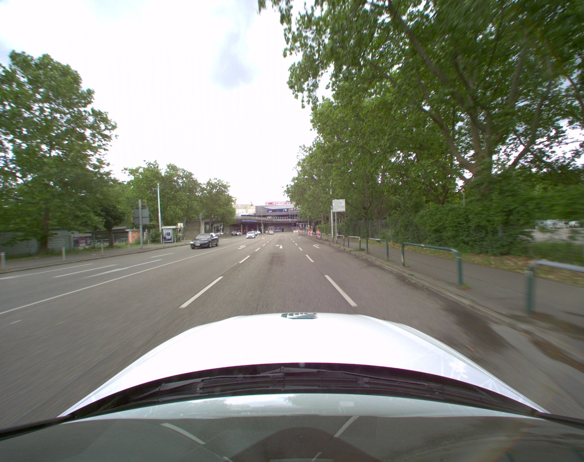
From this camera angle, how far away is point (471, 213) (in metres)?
9.30

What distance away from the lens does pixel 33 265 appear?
479 inches

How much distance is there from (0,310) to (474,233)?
567 inches

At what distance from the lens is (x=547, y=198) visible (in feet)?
21.1

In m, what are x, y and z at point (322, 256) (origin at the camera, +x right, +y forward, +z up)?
(1.50, 12.31, -1.50)

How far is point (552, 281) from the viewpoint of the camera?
5.10 meters

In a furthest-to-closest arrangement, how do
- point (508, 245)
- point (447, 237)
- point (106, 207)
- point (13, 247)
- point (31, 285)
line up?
point (106, 207), point (13, 247), point (447, 237), point (508, 245), point (31, 285)

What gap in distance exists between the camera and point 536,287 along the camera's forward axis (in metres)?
4.72

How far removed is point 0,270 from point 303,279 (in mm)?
15193

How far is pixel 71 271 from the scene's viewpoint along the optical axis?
9.73 meters

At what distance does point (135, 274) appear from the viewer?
7947 millimetres

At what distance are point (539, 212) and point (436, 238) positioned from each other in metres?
5.24

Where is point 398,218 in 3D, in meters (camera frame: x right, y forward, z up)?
(7.97, 16.95, 0.82)

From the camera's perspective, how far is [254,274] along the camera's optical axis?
293 inches

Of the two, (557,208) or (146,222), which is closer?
(557,208)

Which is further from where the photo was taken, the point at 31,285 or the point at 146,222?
the point at 146,222

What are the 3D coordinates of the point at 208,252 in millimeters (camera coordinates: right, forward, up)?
(-6424, 16067, -1638)

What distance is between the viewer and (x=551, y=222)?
645 centimetres

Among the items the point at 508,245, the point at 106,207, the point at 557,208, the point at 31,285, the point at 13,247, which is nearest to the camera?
the point at 557,208

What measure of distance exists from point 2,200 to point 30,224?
7.84 ft

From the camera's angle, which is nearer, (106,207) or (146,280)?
(146,280)

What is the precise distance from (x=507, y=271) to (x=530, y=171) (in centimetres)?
1940

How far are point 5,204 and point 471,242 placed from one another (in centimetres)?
2649
